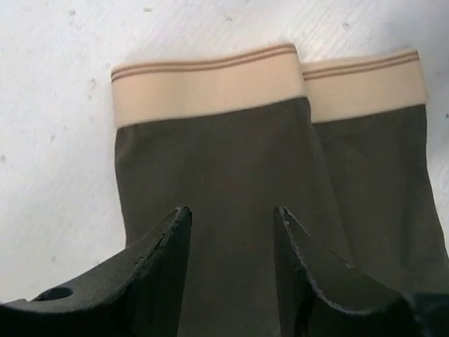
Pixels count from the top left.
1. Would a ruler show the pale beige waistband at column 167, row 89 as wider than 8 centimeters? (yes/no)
No
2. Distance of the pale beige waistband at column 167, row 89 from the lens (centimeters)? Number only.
24.0
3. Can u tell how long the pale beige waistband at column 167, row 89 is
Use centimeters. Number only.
11.7
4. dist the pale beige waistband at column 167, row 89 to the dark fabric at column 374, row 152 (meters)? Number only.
0.134
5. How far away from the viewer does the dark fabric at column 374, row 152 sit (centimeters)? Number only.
23.9
